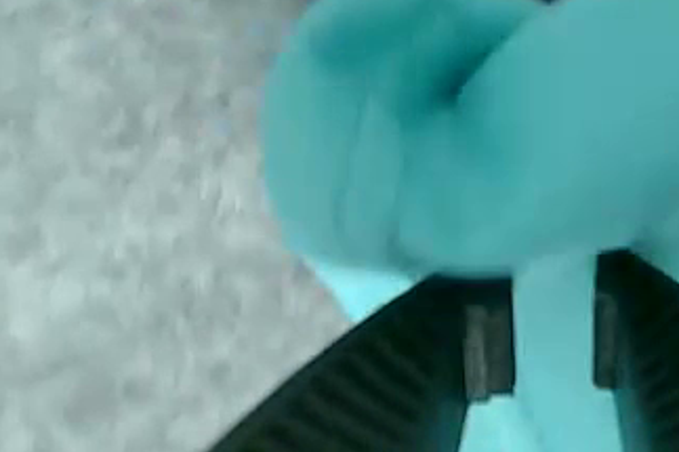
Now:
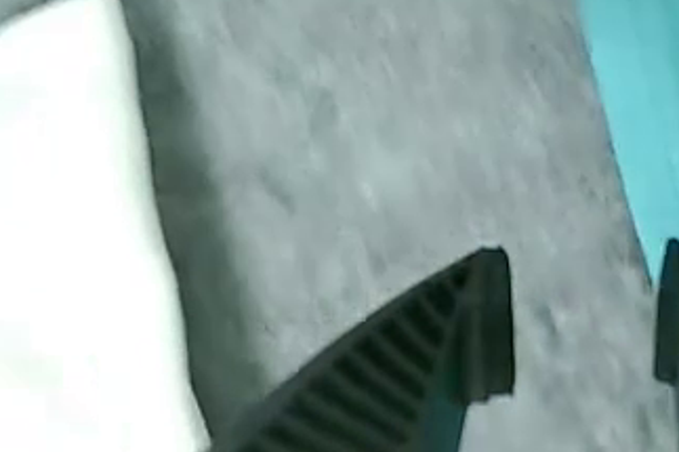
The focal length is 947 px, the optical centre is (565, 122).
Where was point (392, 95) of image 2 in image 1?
[12, 195]
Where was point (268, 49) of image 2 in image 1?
out of view
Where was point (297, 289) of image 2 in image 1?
out of view
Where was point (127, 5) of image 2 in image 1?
out of view
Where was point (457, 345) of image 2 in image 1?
on the gripper
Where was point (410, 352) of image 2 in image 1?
on the gripper
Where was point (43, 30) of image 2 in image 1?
out of view
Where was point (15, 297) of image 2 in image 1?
out of view
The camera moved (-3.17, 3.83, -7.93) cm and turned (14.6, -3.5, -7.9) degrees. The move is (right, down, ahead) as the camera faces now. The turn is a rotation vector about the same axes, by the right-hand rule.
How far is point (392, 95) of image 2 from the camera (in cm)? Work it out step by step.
In image 1: (12, 195)
Lens distortion: small
With the camera's turn undone = (12, 195) rotated by (-14.6, 3.5, 7.9) degrees = (44, 365)
Shift in x = 44 - 392 = -348 px
Pixels from centre = 44 - 565 = -521 px
Depth = (focal length * move right - pixels from centre * move ahead) / shift = (947 * (-3.17) - (-521) * (-7.93)) / (-348) = (-3001.99 - 4131.53) / (-348) = -7133.52 / (-348) = 20.5 cm
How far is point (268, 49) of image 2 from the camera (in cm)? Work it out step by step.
In image 1: out of view, so can't triangulate
Depth by eye: about 20.6 cm
